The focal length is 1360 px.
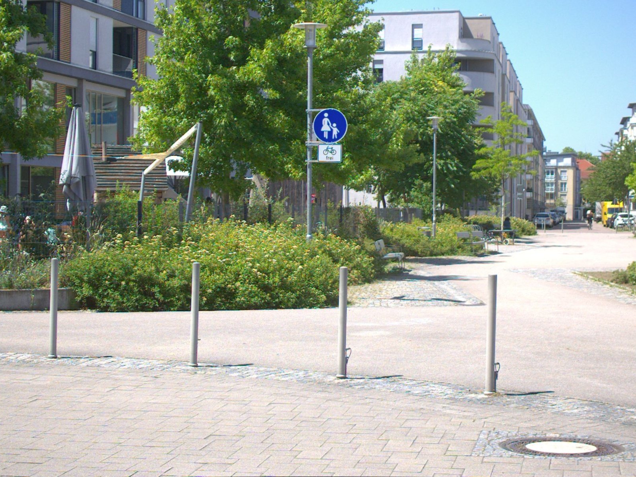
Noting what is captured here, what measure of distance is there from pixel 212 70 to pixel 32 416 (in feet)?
67.8

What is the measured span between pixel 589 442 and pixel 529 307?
13035mm

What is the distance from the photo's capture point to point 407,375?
12.2m

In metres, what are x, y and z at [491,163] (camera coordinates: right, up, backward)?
(7.71, 3.30, -60.62)

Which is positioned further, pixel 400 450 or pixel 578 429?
pixel 578 429

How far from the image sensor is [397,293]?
25041mm

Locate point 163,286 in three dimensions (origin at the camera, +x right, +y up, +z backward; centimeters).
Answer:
(-224, -70, -1974)

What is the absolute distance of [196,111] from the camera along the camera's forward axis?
3089cm

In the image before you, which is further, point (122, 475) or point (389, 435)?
point (389, 435)

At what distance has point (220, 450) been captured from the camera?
8511mm

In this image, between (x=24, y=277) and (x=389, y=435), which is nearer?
(x=389, y=435)

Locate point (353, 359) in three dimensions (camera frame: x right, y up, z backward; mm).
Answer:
(314, -1055, -11963)

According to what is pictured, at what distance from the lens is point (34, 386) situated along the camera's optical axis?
11.4m

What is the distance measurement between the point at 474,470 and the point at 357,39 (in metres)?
33.2

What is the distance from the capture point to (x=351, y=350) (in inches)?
559

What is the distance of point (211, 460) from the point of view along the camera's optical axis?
829 centimetres

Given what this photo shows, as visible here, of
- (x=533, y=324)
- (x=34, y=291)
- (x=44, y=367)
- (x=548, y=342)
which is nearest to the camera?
(x=44, y=367)

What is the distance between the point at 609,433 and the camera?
30.7ft

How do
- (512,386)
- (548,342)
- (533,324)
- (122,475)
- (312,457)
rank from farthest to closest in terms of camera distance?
(533,324) → (548,342) → (512,386) → (312,457) → (122,475)

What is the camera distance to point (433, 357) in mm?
13647

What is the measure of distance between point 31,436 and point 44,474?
3.96 feet

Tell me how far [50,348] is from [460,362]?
4266 mm

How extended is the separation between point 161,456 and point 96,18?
5106cm
